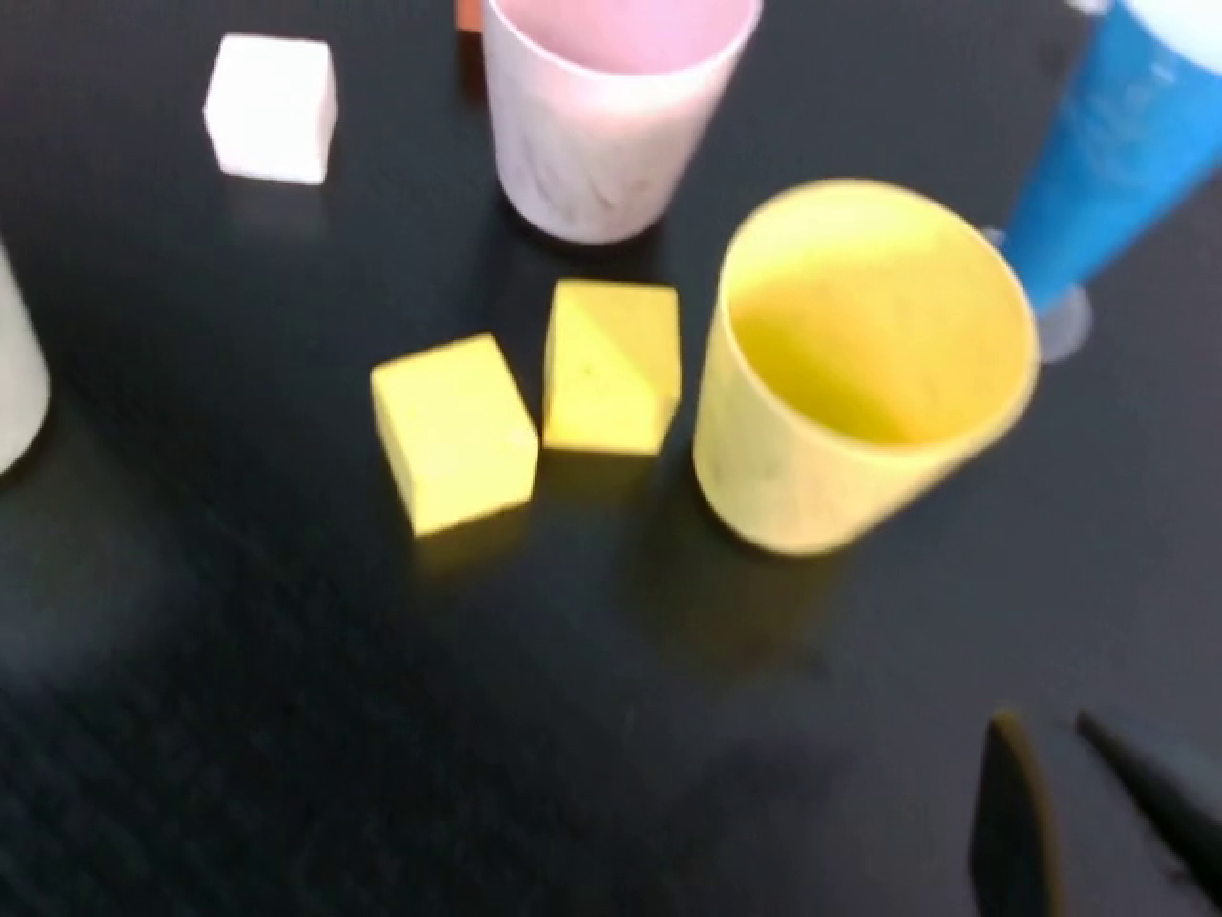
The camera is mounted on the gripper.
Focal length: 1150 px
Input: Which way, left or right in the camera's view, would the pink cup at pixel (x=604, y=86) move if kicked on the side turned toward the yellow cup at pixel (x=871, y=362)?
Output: Left.
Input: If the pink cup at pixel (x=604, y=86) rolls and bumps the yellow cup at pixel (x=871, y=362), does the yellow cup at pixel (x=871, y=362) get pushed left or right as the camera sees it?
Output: Right.
